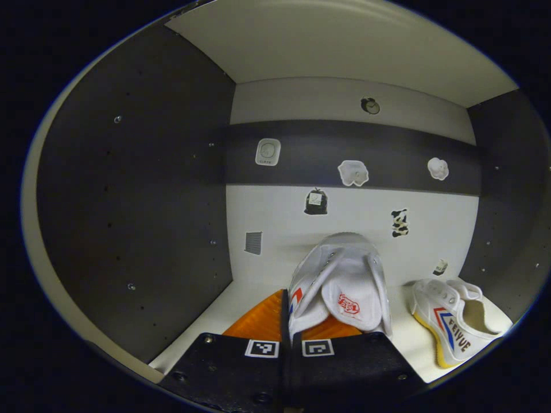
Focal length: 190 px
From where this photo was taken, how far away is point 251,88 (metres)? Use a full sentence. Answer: Relative to the camera, point 251,88 sits at a depth of 0.255 m.
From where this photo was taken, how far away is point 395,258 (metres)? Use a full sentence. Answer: Relative to the camera, point 395,258 sits at a depth of 0.260 m.
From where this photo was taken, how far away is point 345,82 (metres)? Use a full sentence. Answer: Relative to the camera, point 345,82 sits at a depth of 0.239 m.
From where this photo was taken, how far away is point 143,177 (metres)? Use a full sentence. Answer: Relative to the camera, point 143,177 sits at a depth of 0.130 m.
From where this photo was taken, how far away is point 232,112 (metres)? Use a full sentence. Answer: Relative to the camera, point 232,112 sits at a depth of 0.264 m.
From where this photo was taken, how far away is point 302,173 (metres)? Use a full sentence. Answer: Relative to the camera, point 302,173 sits at a depth of 0.265 m.
